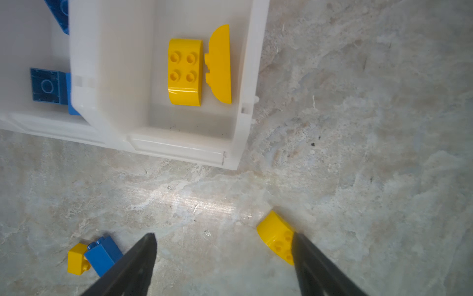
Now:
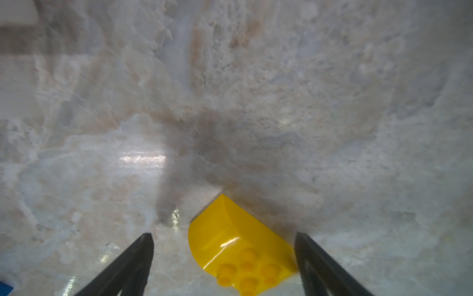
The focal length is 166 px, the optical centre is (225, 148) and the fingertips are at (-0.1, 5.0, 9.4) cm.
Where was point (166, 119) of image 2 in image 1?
[259, 174]
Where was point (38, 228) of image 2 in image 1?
[173, 215]
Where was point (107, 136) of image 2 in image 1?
[233, 176]
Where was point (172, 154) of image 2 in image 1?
[256, 188]
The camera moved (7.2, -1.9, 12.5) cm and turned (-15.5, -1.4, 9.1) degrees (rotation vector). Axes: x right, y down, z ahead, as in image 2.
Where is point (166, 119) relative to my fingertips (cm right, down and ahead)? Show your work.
In image 1: (259, 174)
Lens distortion: small
Corrected for the turn = (259, 174) rotated by (15.5, 1.4, -9.1) degrees = (263, 123)
Shift in x = 263 - 166 = 97 px
Pixels from centre = 263 - 225 = 38 px
Depth = (focal length × move right - pixels from centre × move ahead) / shift = (166 × 7.2 - 38 × 12.5) / 97 = (1195.2 - 475) / 97 = 720.2 / 97 = 7.4 cm
Right of the camera = (x - centre x) × depth / focal length = (166 - 225) × 7.4 / 166 = -2.6 cm
Down from the camera = (y - centre y) × depth / focal length = (119 - 148) × 7.4 / 166 = -1.3 cm
Offset = (right, down, depth) - fingertips = (-2.6, -1.3, 7.4) - (-0.1, 5.0, 9.4) = (-2.5, -6.3, -2.0) cm
Between the fingers? no
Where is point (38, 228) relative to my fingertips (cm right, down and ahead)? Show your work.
In image 1: (173, 215)
Lens distortion: small
Corrected for the turn = (173, 215) rotated by (15.5, 1.4, -9.1) degrees = (188, 173)
Shift in x = 188 - 38 = 150 px
Pixels from centre = 188 - 225 = -37 px
Depth = (focal length × move right - pixels from centre × move ahead) / shift = (166 × 7.2 - (-37) × 12.5) / 150 = (1195.2 - (-462.5)) / 150 = 1657.7 / 150 = 11.1 cm
Right of the camera ≈ -12.6 cm
Down from the camera ≈ 5.0 cm
Offset = (right, down, depth) - fingertips = (-12.6, 5.0, 11.1) - (-0.1, 5.0, 9.4) = (-12.5, 0.0, 1.7) cm
Between the fingers? no
